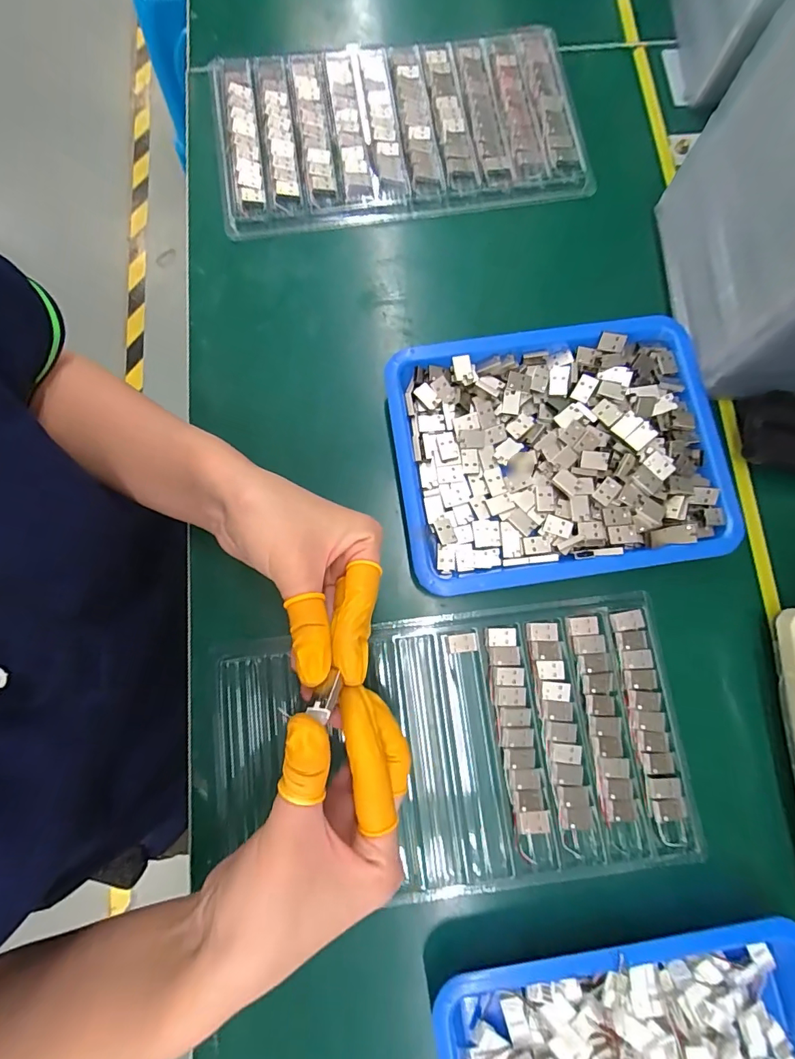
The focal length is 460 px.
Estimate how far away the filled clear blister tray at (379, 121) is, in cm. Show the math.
Edge pixels: (219, 150), (573, 111)
Real size ~ 29.4 cm
Size in pixels = sqrt((573 - 219)**2 + (150 - 111)**2) = 356 px
Distance = focal length * real size / size in pixels = 460 * 29.4 / 356 = 38.0 cm
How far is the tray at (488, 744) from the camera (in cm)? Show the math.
Edge pixels: (213, 792), (675, 722)
Real size ~ 29.6 cm
Size in pixels = sqrt((675 - 213)**2 + (792 - 722)**2) = 467 px
Distance = focal length * real size / size in pixels = 460 * 29.6 / 467 = 29.2 cm
